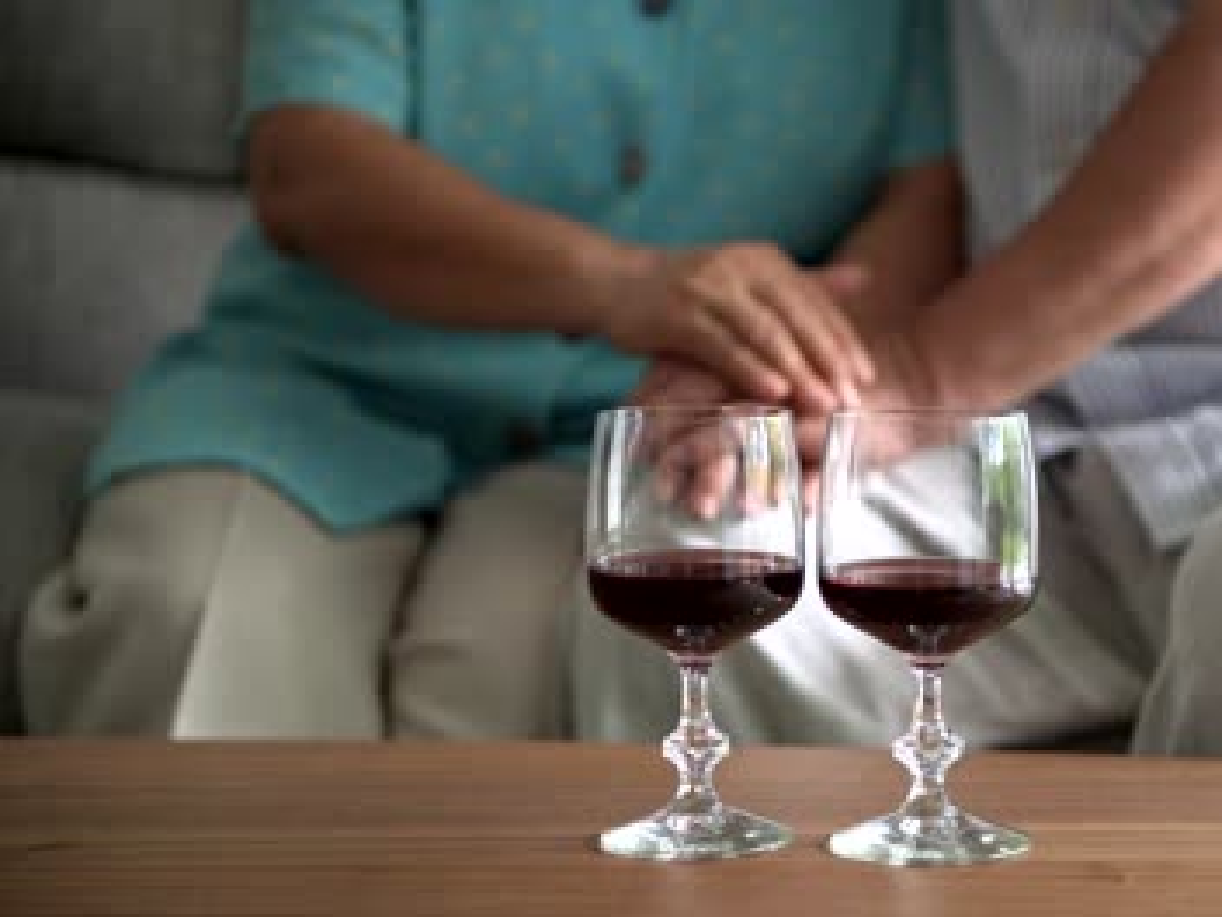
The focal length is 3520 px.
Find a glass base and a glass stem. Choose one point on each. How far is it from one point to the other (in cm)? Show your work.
Glass base: at (696, 835), depth ~ 119.5 cm
Glass stem: at (928, 755), depth ~ 121.1 cm
Offset across the image ~ 8.4 cm
Depth offset = 121.1 - 119.5 = 1.6 cm
Distance = sqrt(offset across the image**2 + depth offset**2) = sqrt(8.4**2 + 1.6**2) = 8.6 cm
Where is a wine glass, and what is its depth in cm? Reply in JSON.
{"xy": [928, 588], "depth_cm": 119.1}
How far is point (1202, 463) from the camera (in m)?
1.66
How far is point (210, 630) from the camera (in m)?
1.69
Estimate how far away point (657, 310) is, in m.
1.71
